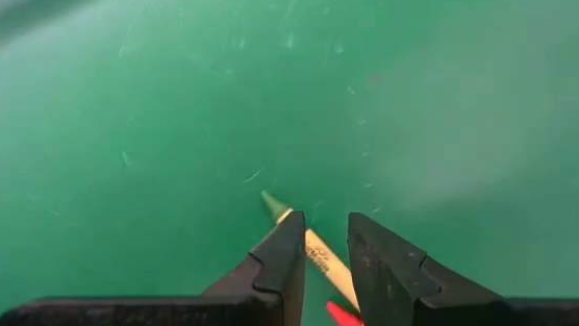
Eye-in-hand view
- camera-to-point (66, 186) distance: 16 cm.
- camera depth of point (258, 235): 14 cm.
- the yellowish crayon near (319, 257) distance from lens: 14 cm.
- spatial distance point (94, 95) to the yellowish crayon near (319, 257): 13 cm.
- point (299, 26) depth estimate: 15 cm.
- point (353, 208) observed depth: 14 cm.
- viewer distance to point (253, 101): 15 cm.
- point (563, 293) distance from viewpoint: 13 cm.
